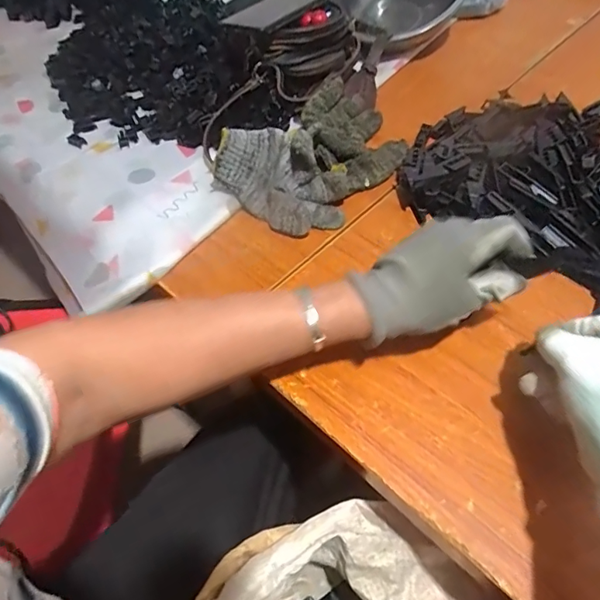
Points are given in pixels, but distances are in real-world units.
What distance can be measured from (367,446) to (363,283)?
126 mm

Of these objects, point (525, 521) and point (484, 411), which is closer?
point (525, 521)

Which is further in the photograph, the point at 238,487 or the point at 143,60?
the point at 143,60

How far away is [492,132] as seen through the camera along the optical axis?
55.1 centimetres

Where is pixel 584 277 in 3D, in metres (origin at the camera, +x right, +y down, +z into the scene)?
(0.258, -0.021, 0.429)

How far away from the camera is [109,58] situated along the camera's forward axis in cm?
72.2

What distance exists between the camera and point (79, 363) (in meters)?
0.292

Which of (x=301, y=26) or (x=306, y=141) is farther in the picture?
(x=301, y=26)

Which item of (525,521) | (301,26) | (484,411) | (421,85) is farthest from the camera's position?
(421,85)

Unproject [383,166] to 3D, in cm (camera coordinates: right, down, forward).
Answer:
(9.5, -15.2, 53.7)

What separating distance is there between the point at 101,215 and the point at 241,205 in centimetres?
15.5

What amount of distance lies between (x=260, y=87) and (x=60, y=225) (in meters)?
0.297

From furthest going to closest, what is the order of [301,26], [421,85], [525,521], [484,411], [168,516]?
[421,85], [301,26], [168,516], [484,411], [525,521]

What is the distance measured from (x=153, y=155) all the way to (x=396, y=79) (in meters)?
0.352

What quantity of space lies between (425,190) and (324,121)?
0.158 m

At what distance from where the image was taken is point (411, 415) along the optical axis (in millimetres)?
378

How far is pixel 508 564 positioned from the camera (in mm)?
312

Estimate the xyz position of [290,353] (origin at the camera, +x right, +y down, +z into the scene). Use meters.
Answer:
(-0.007, 0.039, 0.348)

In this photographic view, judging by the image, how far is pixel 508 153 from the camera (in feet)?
1.651

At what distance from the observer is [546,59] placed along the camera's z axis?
0.666 meters

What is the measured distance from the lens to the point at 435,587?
0.402 metres

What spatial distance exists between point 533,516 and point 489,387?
9.9 cm

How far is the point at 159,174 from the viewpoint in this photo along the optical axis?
56.2cm
